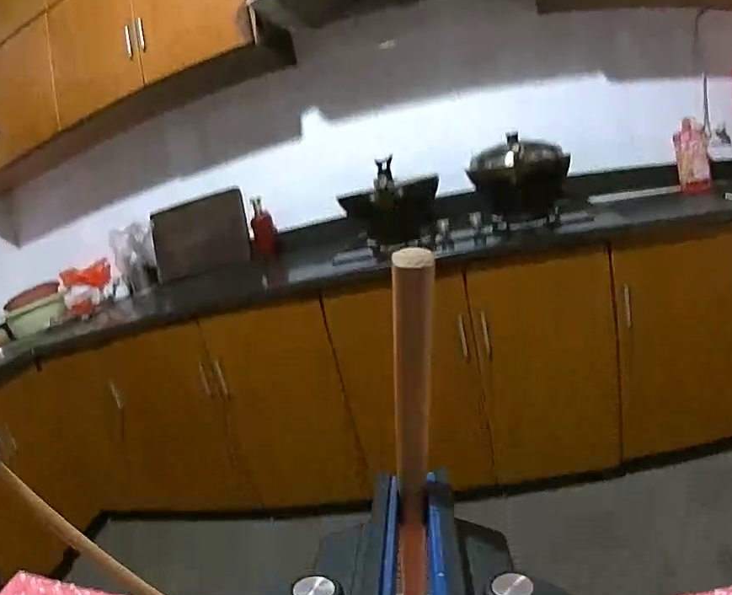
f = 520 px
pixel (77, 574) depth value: 56.9 in.
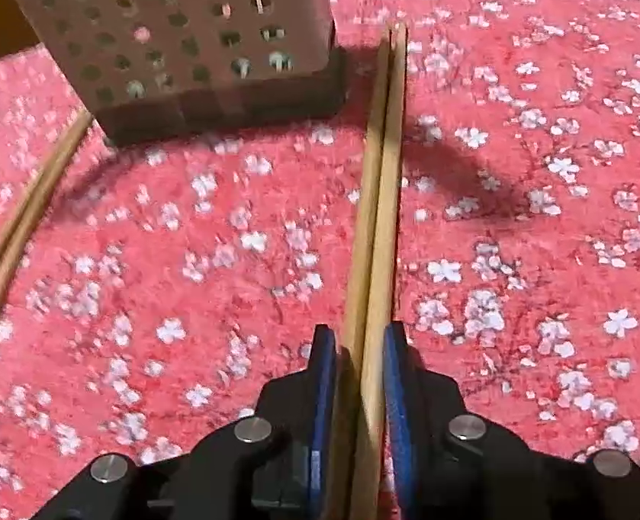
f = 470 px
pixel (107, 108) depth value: 8.1 in.
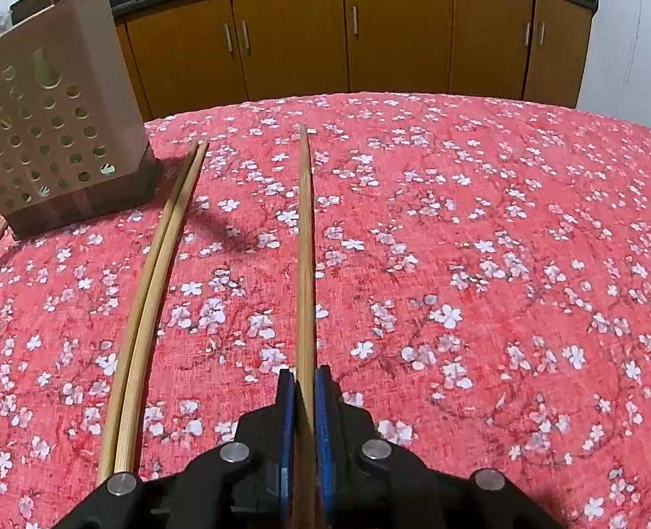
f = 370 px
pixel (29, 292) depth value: 6.5 in.
